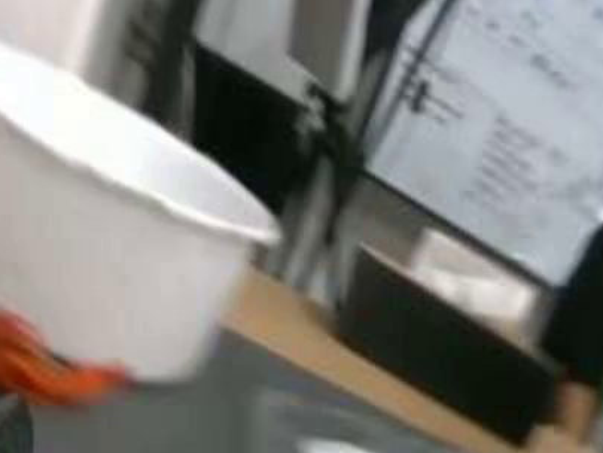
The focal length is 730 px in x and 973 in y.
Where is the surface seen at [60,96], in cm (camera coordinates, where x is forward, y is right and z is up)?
(54.3, -18.0, 7.1)

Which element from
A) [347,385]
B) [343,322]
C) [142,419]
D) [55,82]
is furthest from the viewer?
[343,322]

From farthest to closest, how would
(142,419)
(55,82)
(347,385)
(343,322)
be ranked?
(343,322), (347,385), (55,82), (142,419)

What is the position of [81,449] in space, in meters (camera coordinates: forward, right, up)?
(0.340, -0.106, -0.080)

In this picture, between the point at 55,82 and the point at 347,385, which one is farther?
the point at 347,385

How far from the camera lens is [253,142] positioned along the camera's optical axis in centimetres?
271.1

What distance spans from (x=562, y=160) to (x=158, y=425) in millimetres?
2642

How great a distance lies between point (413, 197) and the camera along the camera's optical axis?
2723 millimetres

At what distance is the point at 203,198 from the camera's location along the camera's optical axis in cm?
54.7

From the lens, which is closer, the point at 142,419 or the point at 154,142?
the point at 142,419

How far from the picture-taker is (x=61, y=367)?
1.299ft

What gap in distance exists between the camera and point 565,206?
9.345 feet

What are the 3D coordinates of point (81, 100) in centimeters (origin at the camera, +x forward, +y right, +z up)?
(55.5, -16.7, 7.0)

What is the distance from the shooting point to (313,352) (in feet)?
2.211

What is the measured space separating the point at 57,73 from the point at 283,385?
0.244m

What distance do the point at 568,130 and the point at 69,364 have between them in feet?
8.738

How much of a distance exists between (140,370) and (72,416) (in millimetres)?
63

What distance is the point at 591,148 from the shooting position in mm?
2830

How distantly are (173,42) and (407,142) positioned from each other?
186.1 centimetres

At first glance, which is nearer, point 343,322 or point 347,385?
point 347,385

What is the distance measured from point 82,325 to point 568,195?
8.863 ft

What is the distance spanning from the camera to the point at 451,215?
2.772 metres

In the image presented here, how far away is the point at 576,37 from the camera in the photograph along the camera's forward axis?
275.0cm
